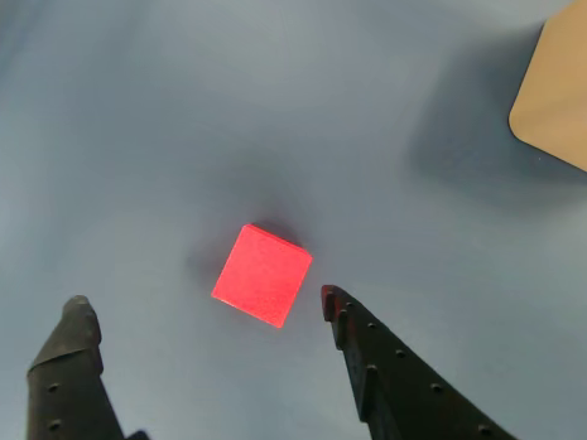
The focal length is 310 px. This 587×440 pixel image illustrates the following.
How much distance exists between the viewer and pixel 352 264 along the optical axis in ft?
0.621

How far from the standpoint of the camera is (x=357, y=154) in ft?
0.623

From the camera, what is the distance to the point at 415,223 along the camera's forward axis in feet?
0.635

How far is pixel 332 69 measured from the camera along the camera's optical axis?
0.615 ft

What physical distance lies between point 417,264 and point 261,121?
126 millimetres

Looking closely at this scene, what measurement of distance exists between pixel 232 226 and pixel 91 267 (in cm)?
8.3

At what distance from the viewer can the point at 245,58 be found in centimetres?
18.1

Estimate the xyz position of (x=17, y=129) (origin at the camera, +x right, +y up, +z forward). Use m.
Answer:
(-0.160, 0.052, 0.163)

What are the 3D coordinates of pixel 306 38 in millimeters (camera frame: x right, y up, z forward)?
(8, 112, 185)

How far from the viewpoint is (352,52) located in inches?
7.43

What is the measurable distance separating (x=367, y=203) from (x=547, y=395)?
152 millimetres

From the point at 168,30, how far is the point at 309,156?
11.6 centimetres

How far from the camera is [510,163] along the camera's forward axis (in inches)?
7.81

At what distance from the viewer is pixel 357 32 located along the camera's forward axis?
0.189 metres
